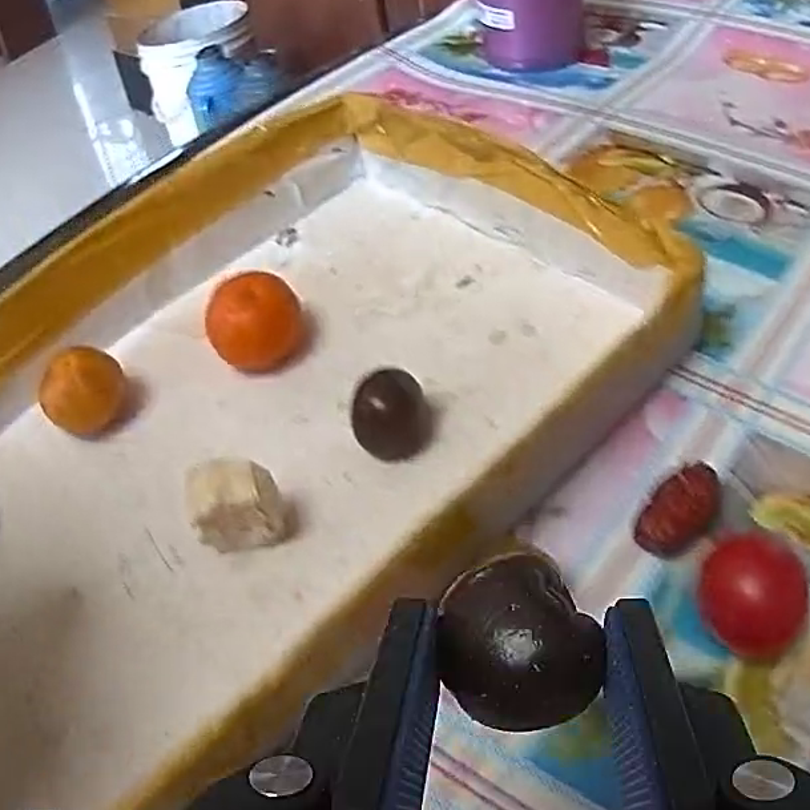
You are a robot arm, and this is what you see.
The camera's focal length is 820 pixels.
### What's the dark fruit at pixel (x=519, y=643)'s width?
About 2.3 cm

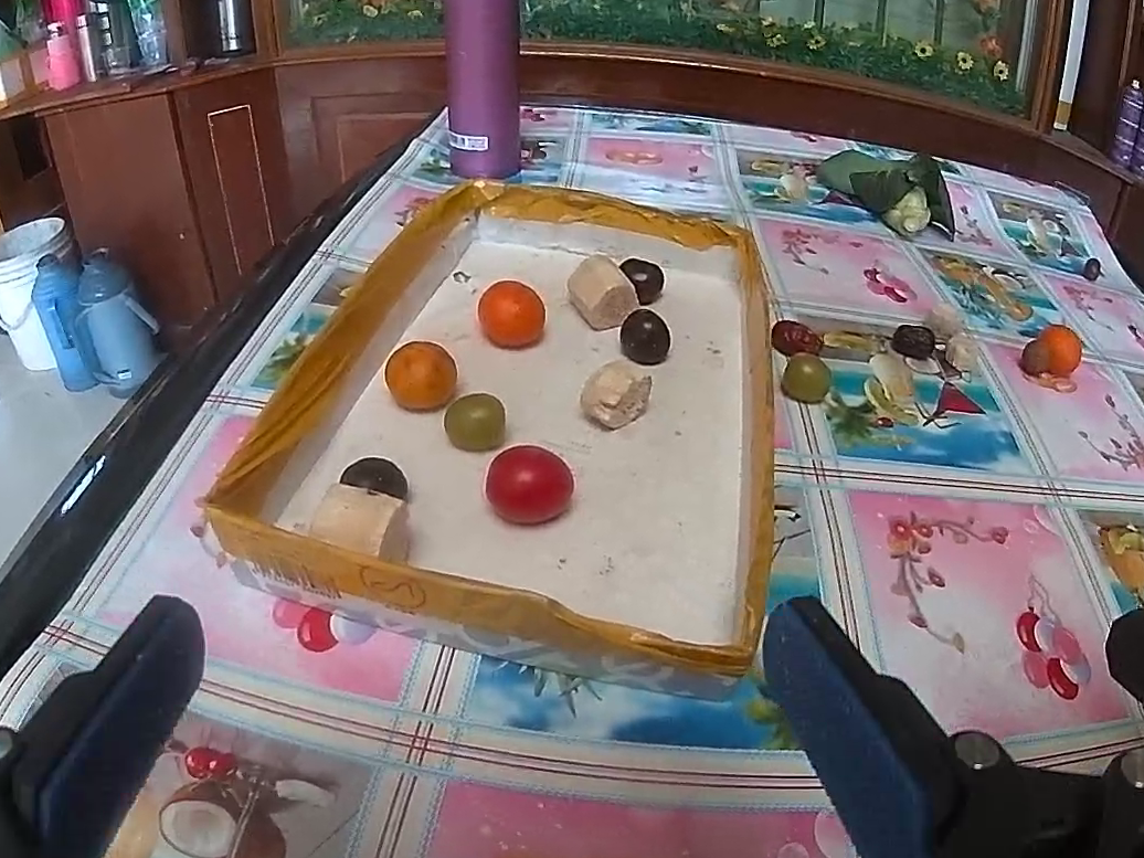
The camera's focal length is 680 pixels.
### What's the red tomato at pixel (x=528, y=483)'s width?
About 3.4 cm

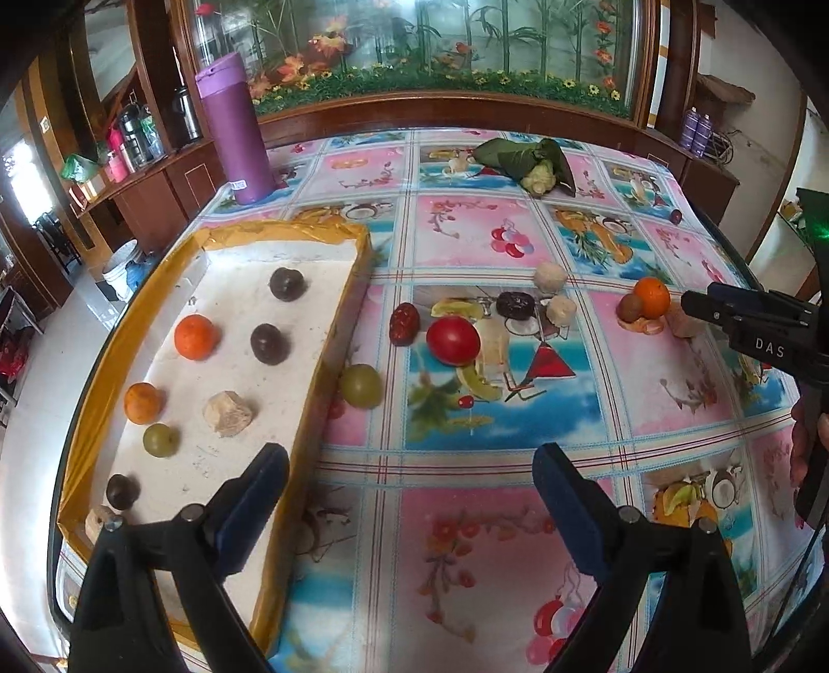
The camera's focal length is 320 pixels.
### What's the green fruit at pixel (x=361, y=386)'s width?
About 2.6 cm

